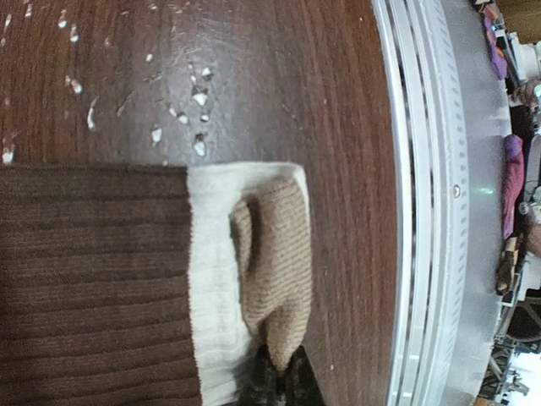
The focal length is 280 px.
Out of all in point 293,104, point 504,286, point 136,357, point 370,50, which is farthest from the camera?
point 504,286

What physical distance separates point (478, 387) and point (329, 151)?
0.78m

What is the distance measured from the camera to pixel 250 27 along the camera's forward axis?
84 mm

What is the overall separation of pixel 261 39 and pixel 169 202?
64 mm

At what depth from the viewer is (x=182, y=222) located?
7.4cm

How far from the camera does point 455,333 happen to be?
0.24 metres

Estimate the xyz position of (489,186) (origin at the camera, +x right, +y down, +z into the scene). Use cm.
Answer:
(25.8, -3.0, 28.1)

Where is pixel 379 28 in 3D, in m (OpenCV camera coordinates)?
(0.057, -0.103, 0.130)

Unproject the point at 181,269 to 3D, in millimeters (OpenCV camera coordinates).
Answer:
(-27, 16, 74)

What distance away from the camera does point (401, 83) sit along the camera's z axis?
5.67 inches

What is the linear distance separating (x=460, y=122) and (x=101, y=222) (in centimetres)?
25.5

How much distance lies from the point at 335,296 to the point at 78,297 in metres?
0.10

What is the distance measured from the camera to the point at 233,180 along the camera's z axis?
0.253 feet

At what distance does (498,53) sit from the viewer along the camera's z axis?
0.34m

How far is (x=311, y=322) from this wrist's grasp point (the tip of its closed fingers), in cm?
2.2

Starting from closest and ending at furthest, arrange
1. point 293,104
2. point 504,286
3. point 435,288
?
1. point 293,104
2. point 435,288
3. point 504,286

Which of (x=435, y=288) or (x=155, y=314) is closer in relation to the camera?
(x=155, y=314)

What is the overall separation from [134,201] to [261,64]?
0.06 meters

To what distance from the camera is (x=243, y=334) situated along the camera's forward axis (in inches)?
3.32

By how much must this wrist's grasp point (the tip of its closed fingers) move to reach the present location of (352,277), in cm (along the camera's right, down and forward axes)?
(3.2, -2.3, 3.0)

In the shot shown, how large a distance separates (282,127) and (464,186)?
0.20 meters

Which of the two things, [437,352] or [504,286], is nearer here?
[437,352]

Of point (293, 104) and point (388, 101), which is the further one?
point (388, 101)

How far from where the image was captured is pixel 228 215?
78 mm

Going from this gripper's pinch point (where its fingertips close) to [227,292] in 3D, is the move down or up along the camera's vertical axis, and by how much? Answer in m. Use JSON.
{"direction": "up", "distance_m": 0.029}

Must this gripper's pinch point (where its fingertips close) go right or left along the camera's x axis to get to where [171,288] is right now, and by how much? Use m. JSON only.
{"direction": "left", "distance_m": 0.031}

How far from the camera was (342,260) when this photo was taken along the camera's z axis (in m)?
0.12
